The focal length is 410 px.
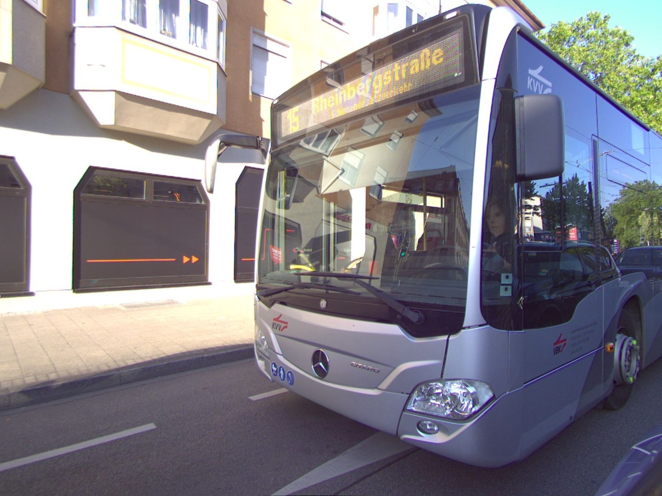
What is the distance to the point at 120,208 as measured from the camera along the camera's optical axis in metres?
8.56

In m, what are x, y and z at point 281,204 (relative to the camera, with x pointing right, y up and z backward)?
(-0.50, 0.42, -4.13)

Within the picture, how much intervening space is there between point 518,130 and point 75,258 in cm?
840

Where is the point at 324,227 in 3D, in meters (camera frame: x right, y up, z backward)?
(-0.08, 0.23, -4.73)

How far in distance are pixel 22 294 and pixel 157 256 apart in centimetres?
260

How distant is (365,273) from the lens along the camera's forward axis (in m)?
3.32

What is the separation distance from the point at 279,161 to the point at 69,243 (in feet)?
19.9

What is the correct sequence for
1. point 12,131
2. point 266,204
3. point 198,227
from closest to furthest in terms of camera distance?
point 266,204, point 12,131, point 198,227

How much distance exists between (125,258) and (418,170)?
773cm

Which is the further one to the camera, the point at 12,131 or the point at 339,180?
the point at 12,131

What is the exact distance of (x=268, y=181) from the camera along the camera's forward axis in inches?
159

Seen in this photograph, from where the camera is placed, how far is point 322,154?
11.8ft

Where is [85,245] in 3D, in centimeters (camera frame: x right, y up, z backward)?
(-496, 5, -813)

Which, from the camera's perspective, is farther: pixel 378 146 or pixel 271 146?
pixel 271 146

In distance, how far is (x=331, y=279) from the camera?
3099mm

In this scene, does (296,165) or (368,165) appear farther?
(296,165)

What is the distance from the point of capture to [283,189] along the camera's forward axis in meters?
4.18

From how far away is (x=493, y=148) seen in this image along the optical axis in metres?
2.35

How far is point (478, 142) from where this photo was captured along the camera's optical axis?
94.2 inches

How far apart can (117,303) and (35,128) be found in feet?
11.7

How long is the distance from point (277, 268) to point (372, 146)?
1.41m

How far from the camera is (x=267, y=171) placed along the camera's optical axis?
399cm

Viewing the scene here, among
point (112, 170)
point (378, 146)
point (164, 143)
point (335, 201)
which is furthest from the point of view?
point (164, 143)
